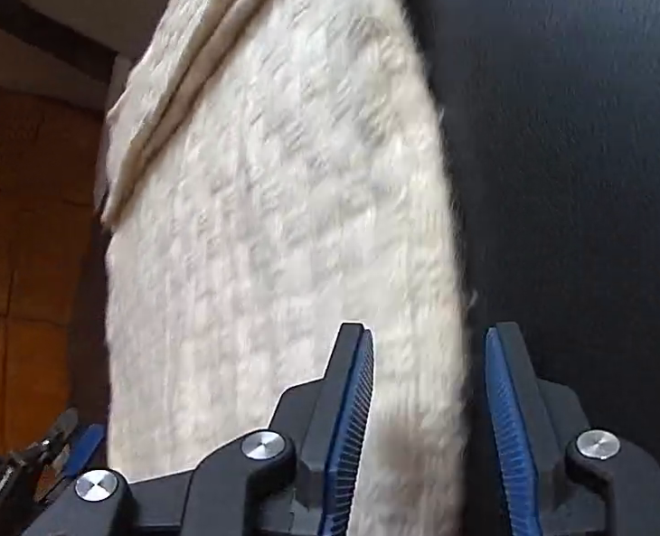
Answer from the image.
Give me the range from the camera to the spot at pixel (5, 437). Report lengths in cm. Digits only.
115.4
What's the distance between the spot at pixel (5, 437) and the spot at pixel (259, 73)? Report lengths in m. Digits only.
1.277
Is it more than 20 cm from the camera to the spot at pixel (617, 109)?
No.
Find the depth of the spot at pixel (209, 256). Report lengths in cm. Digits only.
31.0
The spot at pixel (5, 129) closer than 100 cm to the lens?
No.
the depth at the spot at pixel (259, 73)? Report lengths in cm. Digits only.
28.2
